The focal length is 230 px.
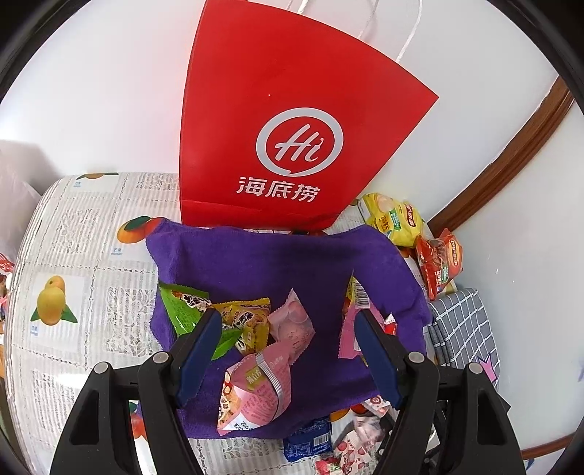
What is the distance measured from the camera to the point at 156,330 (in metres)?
0.186

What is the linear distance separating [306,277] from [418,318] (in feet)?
0.598

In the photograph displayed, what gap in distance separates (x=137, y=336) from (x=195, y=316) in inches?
3.63

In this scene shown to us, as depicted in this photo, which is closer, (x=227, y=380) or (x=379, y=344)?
(x=379, y=344)

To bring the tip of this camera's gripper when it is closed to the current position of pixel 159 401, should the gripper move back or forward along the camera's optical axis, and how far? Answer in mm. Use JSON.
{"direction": "back", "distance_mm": 81}

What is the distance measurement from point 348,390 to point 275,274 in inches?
6.71

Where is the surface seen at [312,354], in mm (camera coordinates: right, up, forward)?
(29, -120, 249)

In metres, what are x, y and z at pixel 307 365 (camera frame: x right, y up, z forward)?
(0.023, -0.131, 0.240)

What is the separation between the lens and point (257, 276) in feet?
0.879

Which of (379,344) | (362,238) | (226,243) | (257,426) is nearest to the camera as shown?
(379,344)

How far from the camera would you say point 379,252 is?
34.1 centimetres

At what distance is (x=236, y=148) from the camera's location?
18.9 centimetres

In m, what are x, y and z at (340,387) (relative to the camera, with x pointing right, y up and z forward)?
(0.063, -0.161, 0.232)

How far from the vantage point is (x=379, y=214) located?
394 millimetres

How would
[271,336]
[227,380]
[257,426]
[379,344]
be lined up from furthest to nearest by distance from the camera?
[271,336]
[227,380]
[257,426]
[379,344]

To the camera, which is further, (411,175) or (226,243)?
(411,175)

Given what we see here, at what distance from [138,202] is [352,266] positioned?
0.334m

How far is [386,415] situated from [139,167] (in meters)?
0.508

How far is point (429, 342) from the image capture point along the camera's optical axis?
1.081 ft

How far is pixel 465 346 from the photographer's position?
32.6cm

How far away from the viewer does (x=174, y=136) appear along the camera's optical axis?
10.41 inches

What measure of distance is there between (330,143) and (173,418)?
22.9 cm

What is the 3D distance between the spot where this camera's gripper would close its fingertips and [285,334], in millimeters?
107

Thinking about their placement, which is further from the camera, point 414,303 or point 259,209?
point 414,303

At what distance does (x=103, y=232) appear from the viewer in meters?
0.226

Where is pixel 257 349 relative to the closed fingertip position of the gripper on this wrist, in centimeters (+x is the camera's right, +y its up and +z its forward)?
(-2.8, -5.1, 5.5)

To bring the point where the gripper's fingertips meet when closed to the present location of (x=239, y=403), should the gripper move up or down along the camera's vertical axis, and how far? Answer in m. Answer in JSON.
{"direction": "down", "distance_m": 0.089}
